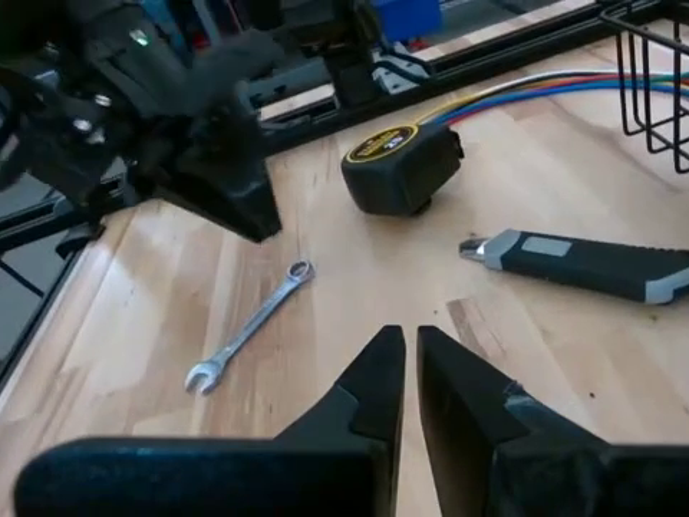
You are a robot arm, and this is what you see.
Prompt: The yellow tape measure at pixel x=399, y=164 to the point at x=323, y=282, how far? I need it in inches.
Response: Best guess: 4.2 inches.

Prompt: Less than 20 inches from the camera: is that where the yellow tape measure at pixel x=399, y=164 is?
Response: Yes.

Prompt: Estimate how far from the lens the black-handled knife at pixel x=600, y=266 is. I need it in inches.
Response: 10.2 inches from the camera.

